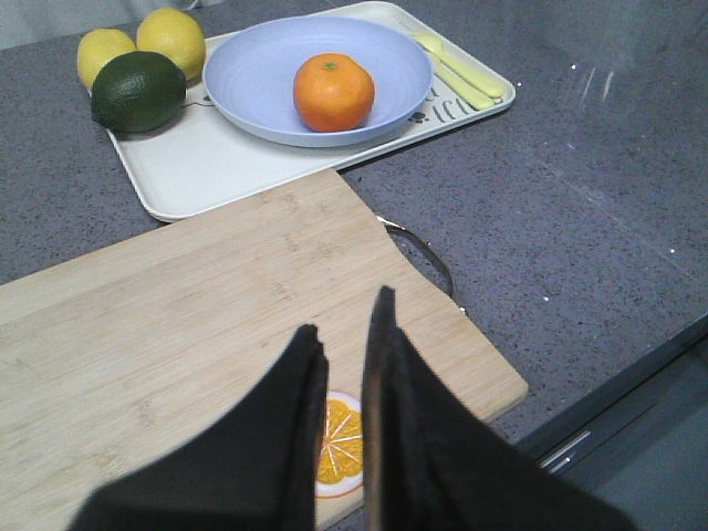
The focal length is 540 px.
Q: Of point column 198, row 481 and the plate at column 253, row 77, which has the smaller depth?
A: point column 198, row 481
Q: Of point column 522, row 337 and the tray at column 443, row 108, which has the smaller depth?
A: point column 522, row 337
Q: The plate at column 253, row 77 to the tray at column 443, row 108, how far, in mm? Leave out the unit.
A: 205
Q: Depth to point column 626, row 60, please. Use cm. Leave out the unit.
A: 61.3
